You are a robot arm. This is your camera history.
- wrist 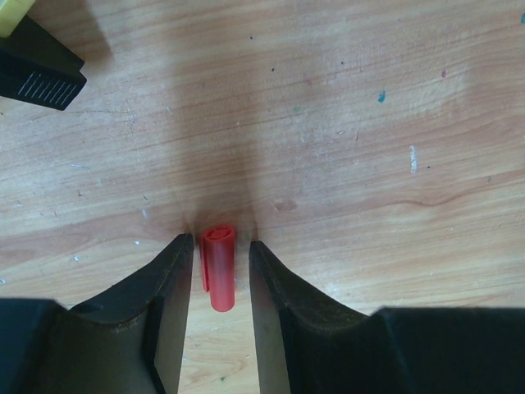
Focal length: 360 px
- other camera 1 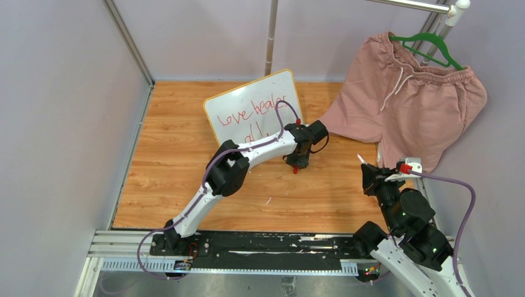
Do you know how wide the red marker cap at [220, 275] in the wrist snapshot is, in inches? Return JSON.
{"estimate_in": 0.6}
